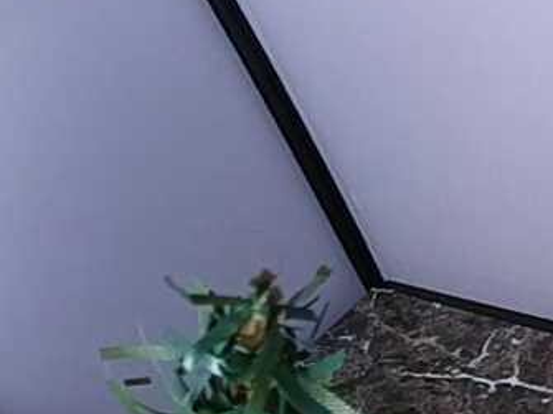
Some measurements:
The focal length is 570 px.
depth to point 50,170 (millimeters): 727
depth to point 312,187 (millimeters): 939
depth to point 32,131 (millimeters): 710
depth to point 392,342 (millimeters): 798
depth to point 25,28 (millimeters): 693
